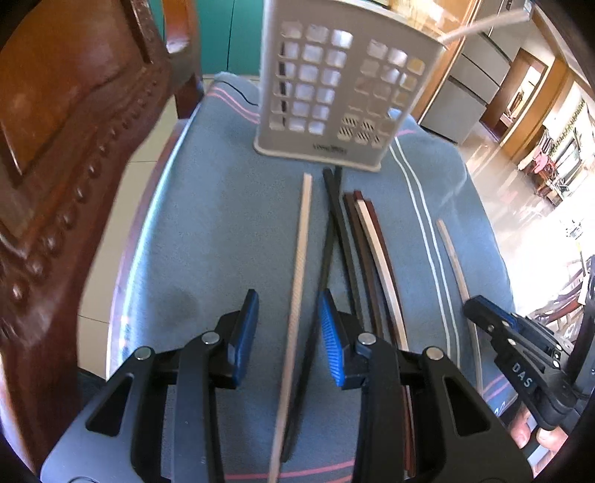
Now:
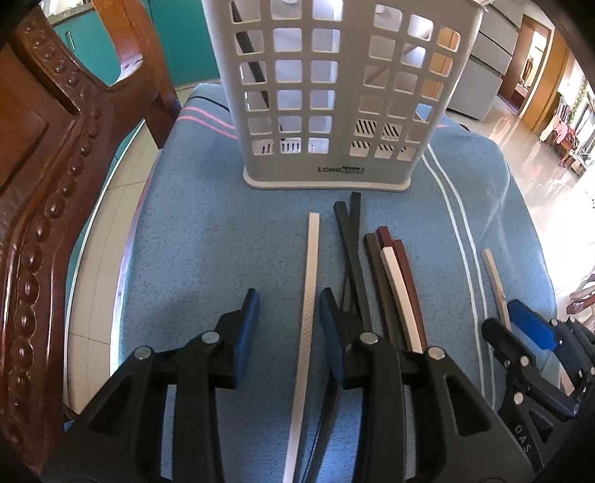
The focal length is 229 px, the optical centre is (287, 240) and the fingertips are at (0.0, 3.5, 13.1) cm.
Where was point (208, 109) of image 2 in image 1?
[229, 92]
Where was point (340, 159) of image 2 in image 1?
[330, 140]
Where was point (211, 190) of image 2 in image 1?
[226, 153]
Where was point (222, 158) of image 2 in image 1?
[237, 130]
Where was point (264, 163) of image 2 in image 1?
[275, 135]
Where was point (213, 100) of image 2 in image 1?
[233, 86]
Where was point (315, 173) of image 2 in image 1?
[310, 149]
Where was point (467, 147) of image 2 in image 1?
[430, 148]
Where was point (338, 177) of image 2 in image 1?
[327, 154]
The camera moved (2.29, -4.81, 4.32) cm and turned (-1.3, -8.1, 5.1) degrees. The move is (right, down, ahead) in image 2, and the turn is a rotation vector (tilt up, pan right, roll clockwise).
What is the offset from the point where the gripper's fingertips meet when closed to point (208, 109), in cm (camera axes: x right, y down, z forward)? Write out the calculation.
In image 1: (229, 92)
Lens distortion: large, but it mostly cancels out here
Corrected for the turn = (229, 92) rotated by (1.3, 8.1, -5.1) degrees = (249, 93)
Shift in x = 249 - 208 = 41 px
Pixels from centre = 249 - 287 = -38 px
Depth = (focal length * move right - pixels from centre * move ahead) / shift = (229 * 2.29 - (-38) * 4.32) / 41 = (524.41 - (-164.16)) / 41 = 688.57 / 41 = 16.8 cm
Right of the camera ≈ -7.0 cm
Down from the camera ≈ -11.5 cm
From the fingertips = (right, down, depth) - fingertips = (-7.0, -11.5, 16.8) - (0.0, 3.5, 13.1) = (-7.0, -15.0, 3.7) cm
Would closing now pinch that exact spot? no
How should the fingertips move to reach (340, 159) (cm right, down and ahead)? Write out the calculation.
In image 1: (330, 140)
Lens distortion: too large to triangulate
Estimated depth ≈ 14.5 cm
Right of the camera ≈ 3.5 cm
Down from the camera ≈ -5.5 cm
From the fingertips = (right, down, depth) - fingertips = (3.5, -5.5, 14.5) - (0.0, 3.5, 13.1) = (3.5, -9.0, 1.4) cm
Would closing now pinch that exact spot? no
